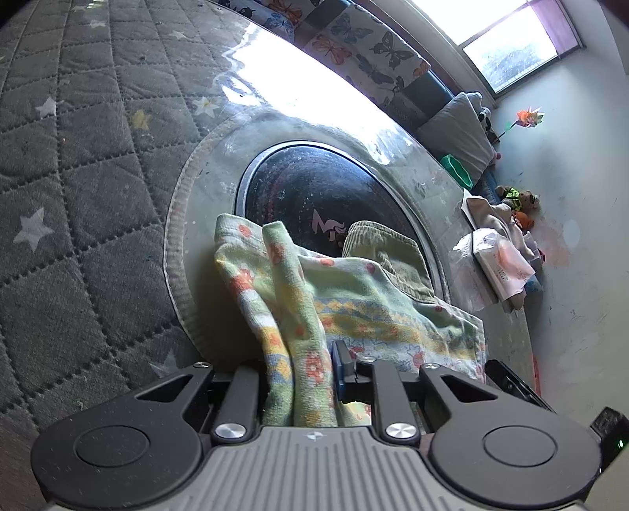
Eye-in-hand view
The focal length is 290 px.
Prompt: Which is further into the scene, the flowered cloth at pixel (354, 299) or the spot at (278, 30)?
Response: The spot at (278, 30).

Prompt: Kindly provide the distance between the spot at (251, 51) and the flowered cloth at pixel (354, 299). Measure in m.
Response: Approx. 0.335m.

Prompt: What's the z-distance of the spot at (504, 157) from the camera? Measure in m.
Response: Approx. 1.970m.

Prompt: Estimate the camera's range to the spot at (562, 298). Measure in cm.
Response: Approx. 133.4cm.

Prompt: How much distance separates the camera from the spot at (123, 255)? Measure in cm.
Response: Approx. 12.9cm.

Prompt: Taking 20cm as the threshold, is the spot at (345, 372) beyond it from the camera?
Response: No.

